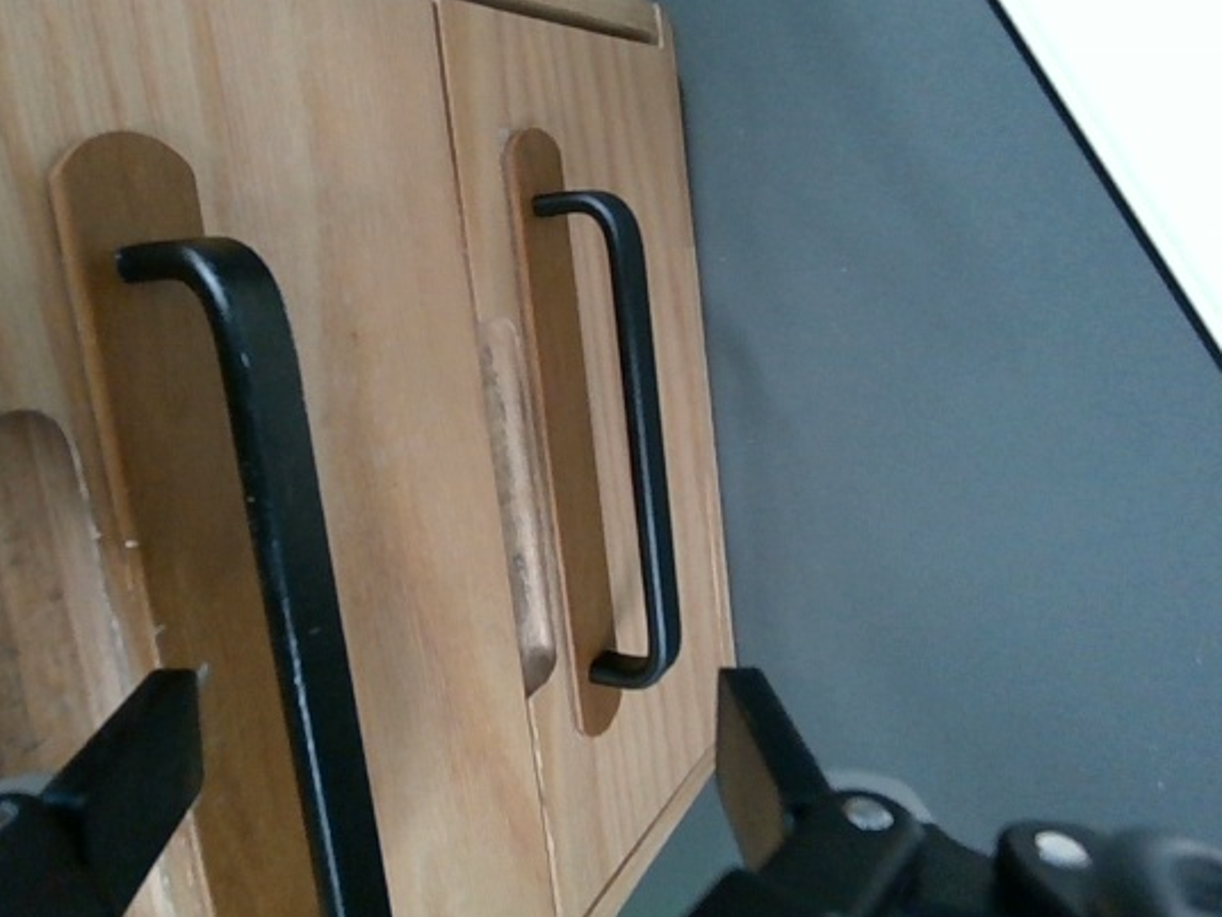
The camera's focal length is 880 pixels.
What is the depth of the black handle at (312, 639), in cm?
16.7
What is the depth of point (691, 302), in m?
0.39
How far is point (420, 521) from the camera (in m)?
0.24
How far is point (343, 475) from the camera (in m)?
0.21
